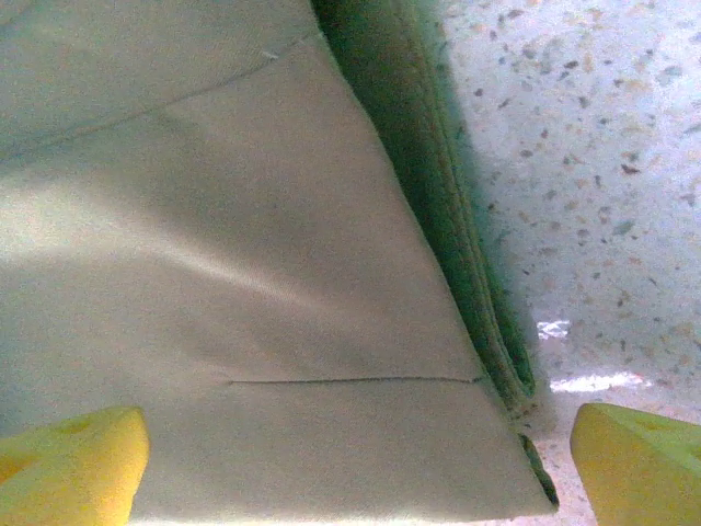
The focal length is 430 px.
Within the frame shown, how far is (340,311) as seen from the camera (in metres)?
0.13

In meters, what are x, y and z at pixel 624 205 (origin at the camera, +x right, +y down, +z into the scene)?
(0.059, -0.014, 0.093)

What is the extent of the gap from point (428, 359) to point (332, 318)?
31 mm

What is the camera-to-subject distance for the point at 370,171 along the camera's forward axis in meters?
0.11

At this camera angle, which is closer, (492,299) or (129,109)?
(492,299)

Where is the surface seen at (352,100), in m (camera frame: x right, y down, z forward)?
(0.000, -0.042, 0.107)

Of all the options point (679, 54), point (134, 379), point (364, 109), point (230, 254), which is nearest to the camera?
point (679, 54)

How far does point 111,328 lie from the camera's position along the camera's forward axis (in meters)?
0.18

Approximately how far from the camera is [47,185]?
162mm

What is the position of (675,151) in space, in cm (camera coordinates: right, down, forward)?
(6.5, -2.3, 8.6)

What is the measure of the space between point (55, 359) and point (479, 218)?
20.5 centimetres

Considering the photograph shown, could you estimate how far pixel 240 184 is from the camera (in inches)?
5.06

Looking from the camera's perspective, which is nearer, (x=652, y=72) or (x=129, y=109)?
(x=652, y=72)

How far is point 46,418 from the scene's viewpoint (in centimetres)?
21.9

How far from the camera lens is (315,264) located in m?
0.13

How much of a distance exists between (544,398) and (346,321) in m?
0.06

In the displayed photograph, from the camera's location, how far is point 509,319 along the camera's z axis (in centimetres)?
11.3

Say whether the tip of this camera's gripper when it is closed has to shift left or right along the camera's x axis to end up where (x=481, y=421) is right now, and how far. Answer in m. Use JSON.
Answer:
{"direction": "right", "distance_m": 0.034}

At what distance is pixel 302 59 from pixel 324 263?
5.5cm

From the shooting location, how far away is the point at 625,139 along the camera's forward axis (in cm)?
8.8

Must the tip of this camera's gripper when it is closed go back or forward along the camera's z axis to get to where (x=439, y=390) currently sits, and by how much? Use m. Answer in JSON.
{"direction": "forward", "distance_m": 0.030}

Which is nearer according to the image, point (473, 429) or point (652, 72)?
point (652, 72)

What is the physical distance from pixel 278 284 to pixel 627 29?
10.5 cm

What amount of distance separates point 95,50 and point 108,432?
120 mm

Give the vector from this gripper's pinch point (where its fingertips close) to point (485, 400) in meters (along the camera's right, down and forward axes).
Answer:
(0.035, 0.002, 0.024)

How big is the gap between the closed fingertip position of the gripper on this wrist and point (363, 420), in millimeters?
46

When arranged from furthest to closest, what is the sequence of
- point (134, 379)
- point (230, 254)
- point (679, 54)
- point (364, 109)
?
point (134, 379)
point (230, 254)
point (364, 109)
point (679, 54)
